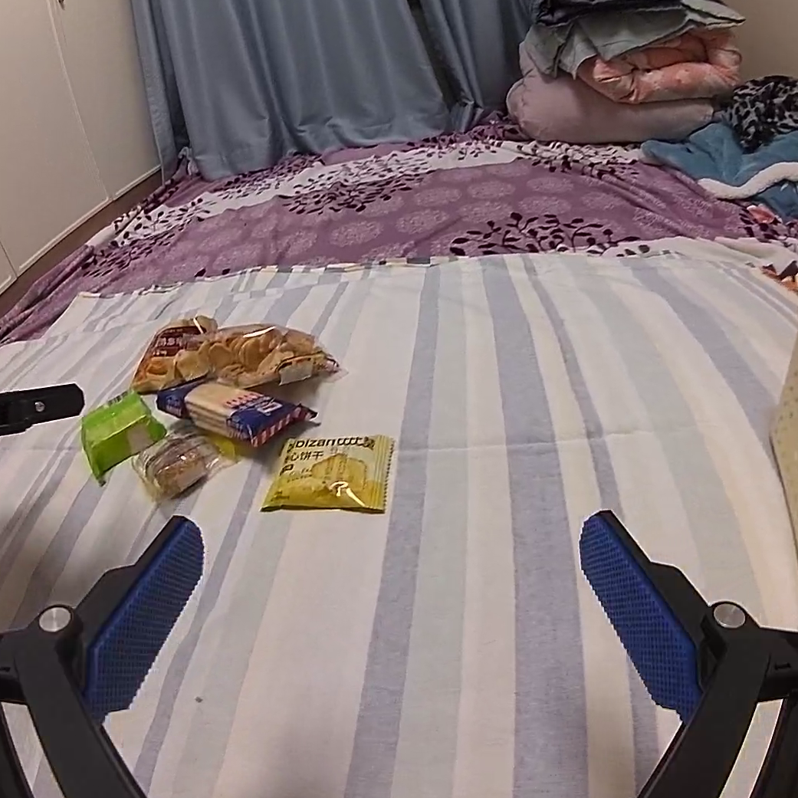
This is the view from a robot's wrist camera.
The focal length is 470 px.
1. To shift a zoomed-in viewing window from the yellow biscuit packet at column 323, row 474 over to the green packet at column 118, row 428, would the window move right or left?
left
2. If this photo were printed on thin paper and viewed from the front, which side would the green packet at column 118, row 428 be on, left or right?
left
